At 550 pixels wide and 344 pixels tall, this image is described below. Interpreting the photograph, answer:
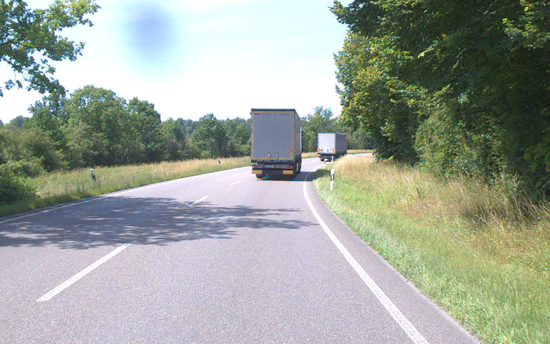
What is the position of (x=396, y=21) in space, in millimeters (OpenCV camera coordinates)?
(2313, -2723, 11585)

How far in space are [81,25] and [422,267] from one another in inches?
560

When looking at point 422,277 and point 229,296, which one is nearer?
point 229,296

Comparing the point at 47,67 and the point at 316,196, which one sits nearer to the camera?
the point at 47,67

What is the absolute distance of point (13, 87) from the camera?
1979cm

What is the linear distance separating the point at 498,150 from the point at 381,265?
1055cm

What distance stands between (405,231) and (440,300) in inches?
208

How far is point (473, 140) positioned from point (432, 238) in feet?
29.2

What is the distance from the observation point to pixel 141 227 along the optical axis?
1275 centimetres

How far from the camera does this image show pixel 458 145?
20.2m

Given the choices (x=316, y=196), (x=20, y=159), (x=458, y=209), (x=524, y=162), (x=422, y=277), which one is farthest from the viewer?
(x=20, y=159)

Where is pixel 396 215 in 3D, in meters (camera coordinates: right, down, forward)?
(2.91, 1.00, 14.77)

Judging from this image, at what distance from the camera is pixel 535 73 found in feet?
44.7

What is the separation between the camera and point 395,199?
18715 millimetres

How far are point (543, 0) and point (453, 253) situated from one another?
13.5ft

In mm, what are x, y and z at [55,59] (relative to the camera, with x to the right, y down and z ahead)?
(-6959, -3387, 19077)

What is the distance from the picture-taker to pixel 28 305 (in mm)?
6221

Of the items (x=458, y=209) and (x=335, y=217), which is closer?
(x=458, y=209)

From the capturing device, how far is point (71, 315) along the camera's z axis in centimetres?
573

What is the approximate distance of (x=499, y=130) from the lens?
1748 cm

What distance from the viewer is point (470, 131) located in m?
19.2

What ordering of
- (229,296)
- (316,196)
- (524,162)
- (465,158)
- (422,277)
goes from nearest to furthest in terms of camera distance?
(229,296), (422,277), (524,162), (465,158), (316,196)

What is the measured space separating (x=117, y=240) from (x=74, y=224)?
272 cm
